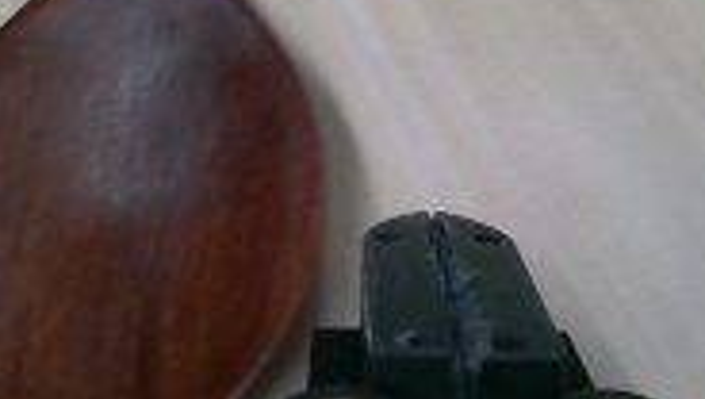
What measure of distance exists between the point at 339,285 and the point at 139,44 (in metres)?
0.05

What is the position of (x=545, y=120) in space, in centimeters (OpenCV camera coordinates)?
(3.3, -1.3, 14.1)

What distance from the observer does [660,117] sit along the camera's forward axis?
0.14 m

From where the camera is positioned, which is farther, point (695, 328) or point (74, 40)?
point (74, 40)

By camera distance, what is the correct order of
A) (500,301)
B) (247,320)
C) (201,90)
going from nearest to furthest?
(500,301) → (247,320) → (201,90)

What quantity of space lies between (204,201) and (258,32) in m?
0.03

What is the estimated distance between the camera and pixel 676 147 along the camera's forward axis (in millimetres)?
135

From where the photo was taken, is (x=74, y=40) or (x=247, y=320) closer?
(x=247, y=320)

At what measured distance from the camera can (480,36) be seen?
151mm

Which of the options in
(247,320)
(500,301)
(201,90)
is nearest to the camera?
(500,301)

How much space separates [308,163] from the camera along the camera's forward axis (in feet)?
0.41

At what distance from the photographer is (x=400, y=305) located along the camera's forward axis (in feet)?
0.26

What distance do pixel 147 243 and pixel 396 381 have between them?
0.07 meters

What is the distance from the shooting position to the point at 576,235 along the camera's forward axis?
130 mm

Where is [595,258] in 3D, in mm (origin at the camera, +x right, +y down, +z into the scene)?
(37, 9, 127)

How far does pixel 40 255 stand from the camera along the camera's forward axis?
0.13 meters

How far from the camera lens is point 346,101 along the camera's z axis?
148 mm

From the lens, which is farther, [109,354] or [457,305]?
[109,354]

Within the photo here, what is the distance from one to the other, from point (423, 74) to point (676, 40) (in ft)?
0.14

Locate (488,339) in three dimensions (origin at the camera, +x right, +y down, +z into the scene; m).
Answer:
(0.012, 0.012, 0.072)

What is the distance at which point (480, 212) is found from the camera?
5.27 inches
